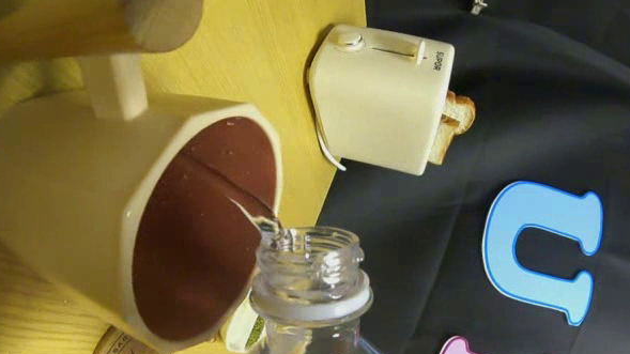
Prompt: I want to know how far the cream cup @ <129, 213> is from the camera.
a: 0.105 metres
b: 0.056 metres
Response: b

Prompt: Depth estimate for the cream toaster @ <381, 99>, please.
a: 0.767 metres
b: 0.368 metres
Response: b

Prompt: Compute the depth of pixel <269, 56> in camera coordinates.
a: 0.311 metres
b: 0.175 metres
Response: a

Prompt: Would you say pixel <348, 179> is behind pixel <292, 10>, depth-wise, from the camera's view?
a: Yes
b: No
Response: a

Prompt: Pixel <511, 82> or pixel <349, 20>, farther from camera?
a: pixel <511, 82>
b: pixel <349, 20>
Response: a

Prompt: From where this photo was taken, how far away is pixel <552, 220>?
a: 0.140 metres
b: 1.309 metres
c: 0.622 metres
d: 0.296 metres
Response: c

